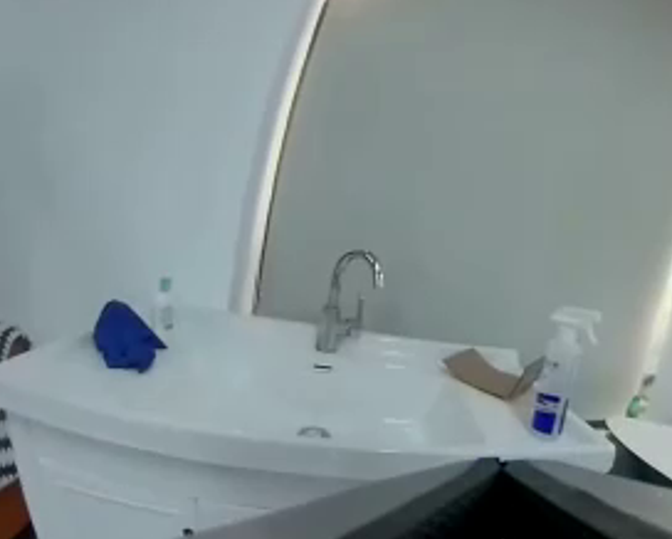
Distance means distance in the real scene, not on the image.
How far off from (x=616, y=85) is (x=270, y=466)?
1.55 m

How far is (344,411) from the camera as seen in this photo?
2.520ft

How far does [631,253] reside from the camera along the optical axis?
3.547 feet

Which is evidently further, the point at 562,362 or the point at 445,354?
the point at 445,354

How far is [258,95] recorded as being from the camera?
3.177ft

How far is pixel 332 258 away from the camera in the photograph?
45.41 inches

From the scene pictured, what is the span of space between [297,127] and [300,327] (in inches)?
23.07

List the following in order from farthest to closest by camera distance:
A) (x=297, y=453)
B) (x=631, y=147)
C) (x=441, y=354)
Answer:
(x=631, y=147) > (x=441, y=354) > (x=297, y=453)

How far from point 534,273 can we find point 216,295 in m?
0.96

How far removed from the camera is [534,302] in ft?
3.68

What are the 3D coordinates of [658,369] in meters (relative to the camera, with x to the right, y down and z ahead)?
(1.260, 0.423, 1.077)

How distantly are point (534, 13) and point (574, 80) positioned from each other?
0.28 meters

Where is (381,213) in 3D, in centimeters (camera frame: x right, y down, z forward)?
(13.1, -16.8, 113.4)

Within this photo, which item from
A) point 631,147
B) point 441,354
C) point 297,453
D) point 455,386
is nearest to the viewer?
point 297,453

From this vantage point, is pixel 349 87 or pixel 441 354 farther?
pixel 349 87

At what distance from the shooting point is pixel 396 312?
3.778 feet

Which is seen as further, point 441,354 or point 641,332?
point 641,332

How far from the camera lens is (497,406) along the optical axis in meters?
0.69

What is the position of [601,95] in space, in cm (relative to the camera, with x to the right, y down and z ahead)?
(89.8, -67.1, 103.9)

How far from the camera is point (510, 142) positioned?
1.08 metres

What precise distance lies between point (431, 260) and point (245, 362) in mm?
607

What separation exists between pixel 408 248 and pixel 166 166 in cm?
70.0

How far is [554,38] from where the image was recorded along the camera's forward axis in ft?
3.41
